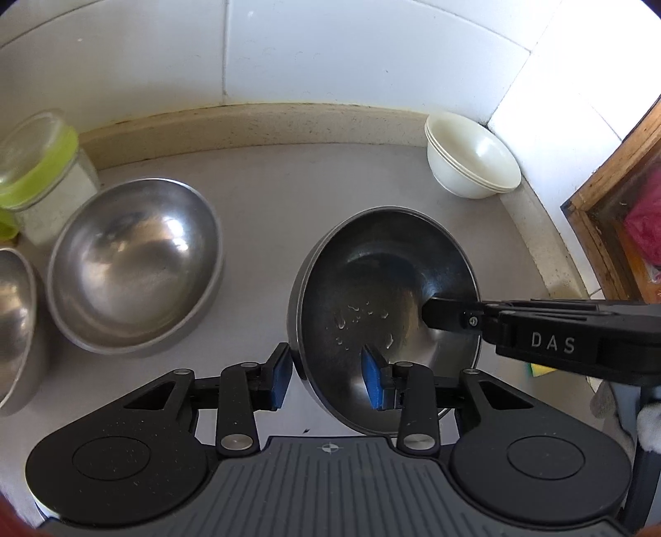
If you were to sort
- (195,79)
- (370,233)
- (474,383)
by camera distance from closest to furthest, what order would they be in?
1. (474,383)
2. (370,233)
3. (195,79)

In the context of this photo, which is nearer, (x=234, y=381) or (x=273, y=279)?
(x=234, y=381)

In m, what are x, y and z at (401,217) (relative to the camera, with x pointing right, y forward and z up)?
(0.036, 0.152, 0.031)

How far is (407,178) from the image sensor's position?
30.0 cm

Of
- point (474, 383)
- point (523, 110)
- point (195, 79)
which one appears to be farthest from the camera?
point (523, 110)

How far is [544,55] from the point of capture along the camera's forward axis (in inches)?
8.46

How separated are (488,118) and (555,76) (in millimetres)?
120

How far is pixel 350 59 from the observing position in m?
0.231

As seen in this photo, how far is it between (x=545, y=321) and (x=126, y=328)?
0.213 metres

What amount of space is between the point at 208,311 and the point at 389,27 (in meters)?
0.281

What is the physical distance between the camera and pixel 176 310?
16.9cm

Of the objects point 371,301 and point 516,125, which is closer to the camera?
point 371,301

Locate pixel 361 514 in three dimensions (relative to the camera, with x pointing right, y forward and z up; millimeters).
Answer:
(5, 40, -39)

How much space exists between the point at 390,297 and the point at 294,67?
217 millimetres

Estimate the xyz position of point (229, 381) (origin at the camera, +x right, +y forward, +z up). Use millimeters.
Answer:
(-31, 85, -31)

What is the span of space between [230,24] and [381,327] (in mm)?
250

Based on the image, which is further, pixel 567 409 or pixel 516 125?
pixel 516 125

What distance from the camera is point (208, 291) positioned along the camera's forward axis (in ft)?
0.502

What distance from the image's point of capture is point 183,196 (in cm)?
17.2

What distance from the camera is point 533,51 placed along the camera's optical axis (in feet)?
0.743

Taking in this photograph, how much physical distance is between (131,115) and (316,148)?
0.189 meters

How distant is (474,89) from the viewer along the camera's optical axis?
0.281 metres

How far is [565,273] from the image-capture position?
0.253 m
